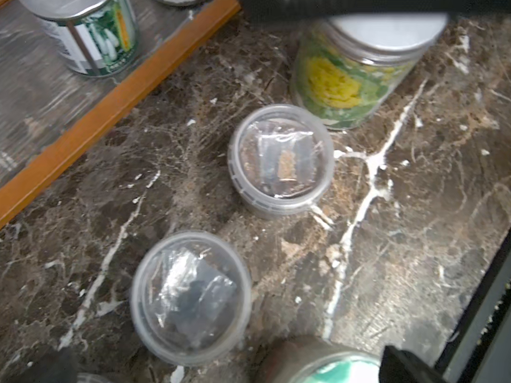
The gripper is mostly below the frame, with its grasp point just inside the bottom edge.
The side of the gripper that the yellow-and-green-labelled jar seen at x=346, y=81 is on is the right.
From the hand camera's perspective, the yellow-and-green-labelled jar seen at x=346, y=81 is offset from the gripper centerline by 4.8 cm up.
By my estimate, the yellow-and-green-labelled jar seen at x=346, y=81 is 22.3 cm from the camera.
